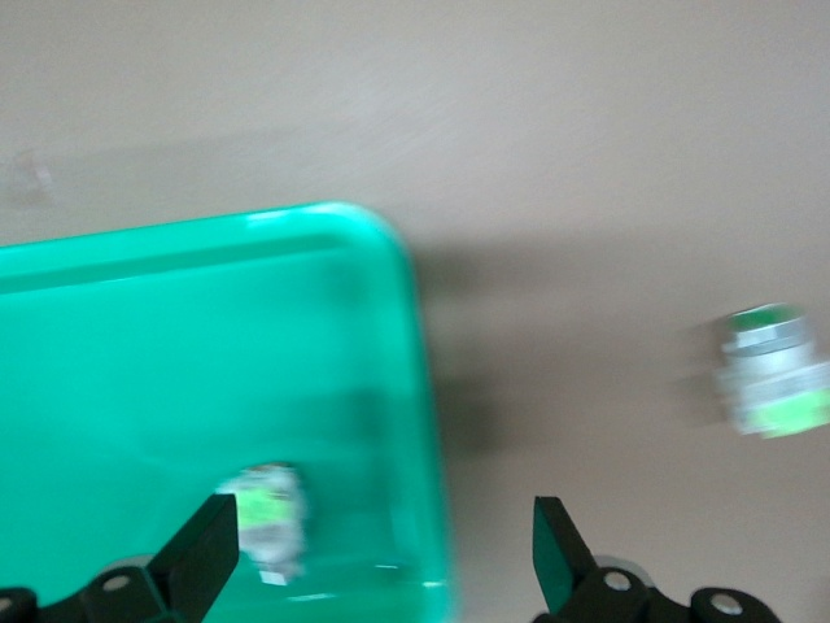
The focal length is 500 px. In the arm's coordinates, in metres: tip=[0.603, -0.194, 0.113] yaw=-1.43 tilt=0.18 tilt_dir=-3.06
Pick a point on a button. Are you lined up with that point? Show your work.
Button: pixel (269, 514)
Going straight down, the gripper lands at: (401, 379)
Offset right in the picture ≈ -0.076 m
Offset up in the picture ≈ -0.074 m
Picture right, in the arm's axes = (cos(yaw), sin(yaw)) = (cos(-1.43), sin(-1.43)) = (0.140, -0.990)
Picture up, in the arm's axes = (-sin(yaw), cos(yaw)) = (0.990, 0.140)
Move = offset right · picture right + offset up · picture up = -0.076 · (0.140, -0.990) + (-0.074) · (0.990, 0.140) = (-0.084, 0.065) m
Goal = tip + move = (0.603, -0.194) + (-0.084, 0.065) = (0.519, -0.129) m
Distance to move = √((-0.084)² + 0.065²) = 0.106 m
Lined up (within 0.02 m)? 0.106 ≥ 0.02, so no
